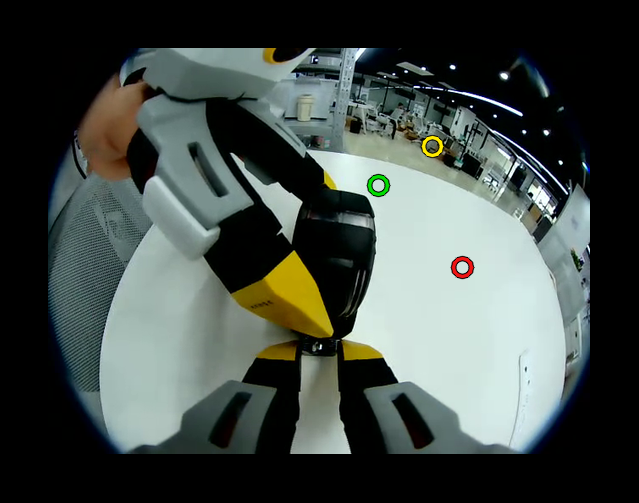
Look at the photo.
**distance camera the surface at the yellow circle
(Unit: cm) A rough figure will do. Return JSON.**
{"result_cm": 350}

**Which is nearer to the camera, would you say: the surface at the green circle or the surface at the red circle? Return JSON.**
{"result": "surface at the red circle"}

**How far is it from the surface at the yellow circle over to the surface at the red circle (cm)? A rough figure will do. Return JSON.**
{"result_cm": 530}

